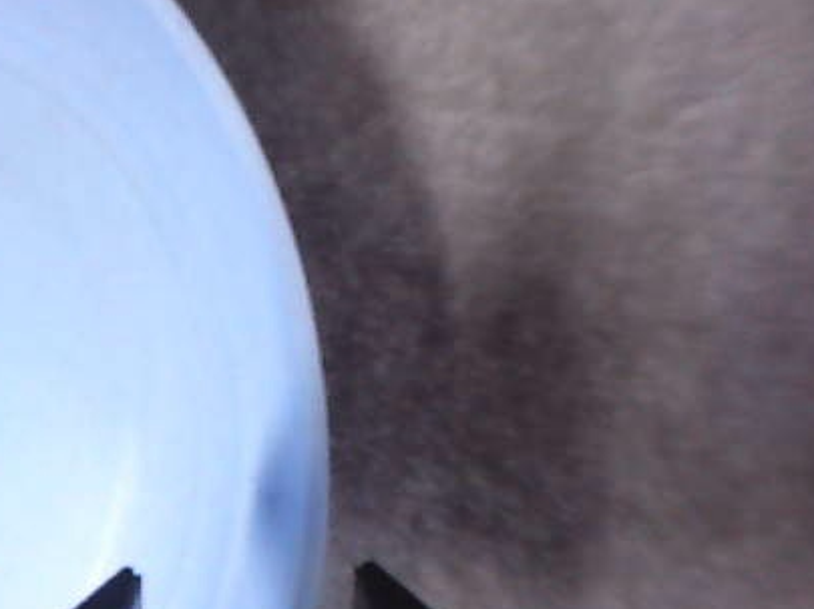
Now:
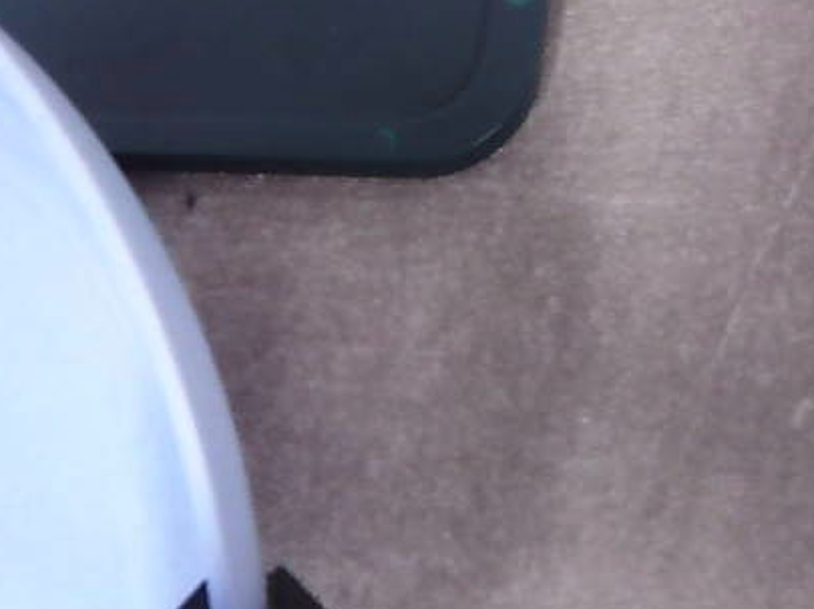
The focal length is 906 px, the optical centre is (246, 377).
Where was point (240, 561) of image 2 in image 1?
moved
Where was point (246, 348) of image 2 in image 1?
[336, 113]
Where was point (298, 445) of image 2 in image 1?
[409, 279]
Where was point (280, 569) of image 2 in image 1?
on the gripper
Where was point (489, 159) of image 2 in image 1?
out of view
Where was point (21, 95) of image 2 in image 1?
moved
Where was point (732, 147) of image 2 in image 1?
out of view
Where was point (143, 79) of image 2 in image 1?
out of view
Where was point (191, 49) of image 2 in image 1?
out of view
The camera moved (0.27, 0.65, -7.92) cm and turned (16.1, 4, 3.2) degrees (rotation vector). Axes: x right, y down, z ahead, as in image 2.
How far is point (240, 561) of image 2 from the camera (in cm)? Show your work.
In image 1: it moved, so can't triangulate
Depth by eye ≈ 9.7 cm
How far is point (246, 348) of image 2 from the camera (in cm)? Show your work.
In image 1: (336, 113)
Lens distortion: small
With the camera's turn undone = (336, 113) rotated by (-16.1, -4, -3.2) degrees = (262, 373)
Disparity in y = 373 − 348 = 25 px
Pixels from centre = 373 − 377 = -4 px
Depth = (focal length × move down − pixels from centre × move ahead) ÷ disparity = (906 × 0.65 − (-4) × (-7.92)) ÷ 25 = (588.9 − 31.68) ÷ 25 = 557.22 ÷ 25 = 22.3 cm
